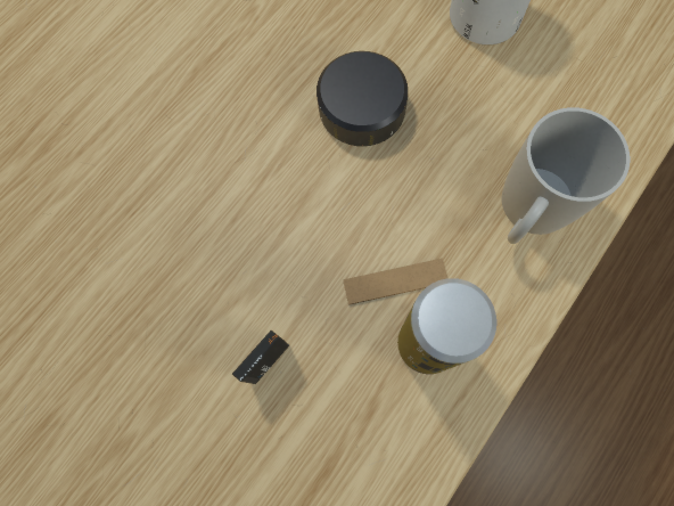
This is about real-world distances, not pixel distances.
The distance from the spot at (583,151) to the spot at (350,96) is 0.210m.
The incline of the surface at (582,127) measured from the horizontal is 89°.
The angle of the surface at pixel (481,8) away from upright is 0°.
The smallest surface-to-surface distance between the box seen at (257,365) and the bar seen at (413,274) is 0.062m.
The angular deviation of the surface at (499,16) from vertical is 0°.
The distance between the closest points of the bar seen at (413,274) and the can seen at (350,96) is 0.123m.
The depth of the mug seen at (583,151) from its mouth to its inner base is 0.089m.
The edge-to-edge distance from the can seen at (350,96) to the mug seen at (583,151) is 0.110m.
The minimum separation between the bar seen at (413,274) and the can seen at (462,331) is 0.022m.
